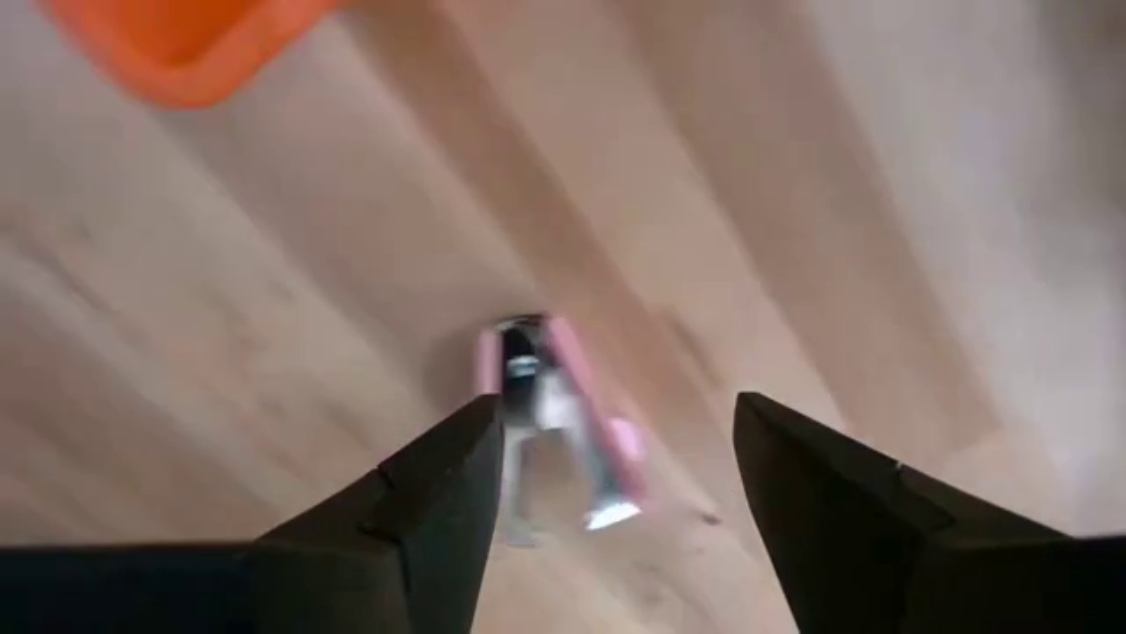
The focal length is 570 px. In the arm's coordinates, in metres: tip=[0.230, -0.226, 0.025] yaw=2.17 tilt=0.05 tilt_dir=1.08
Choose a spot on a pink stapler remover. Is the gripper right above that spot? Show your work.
Pink stapler remover: at (562, 423)
Where the gripper would land: (613, 342)
Error right in the image ≈ -0.013 m
Error up in the image ≈ -0.015 m
Image right, in the arm's axes = (cos(yaw), sin(yaw)) = (cos(2.17), sin(2.17)) = (-0.564, 0.826)
Image up, in the arm's axes = (-sin(yaw), cos(yaw)) = (-0.826, -0.564)
Move = error right × image right + error up × image up = -0.013 × (-0.564, 0.826) + (-0.015) × (-0.826, -0.564) = (0.020, -0.002) m
New position = tip + move = (0.230, -0.226) + (0.020, -0.002) = (0.250, -0.228) m
Length of the move = √(0.020² + (-0.002)²) = 0.02010 m
Lined up (within 0.02 m)? 0.02010 ≥ 0.02, so no
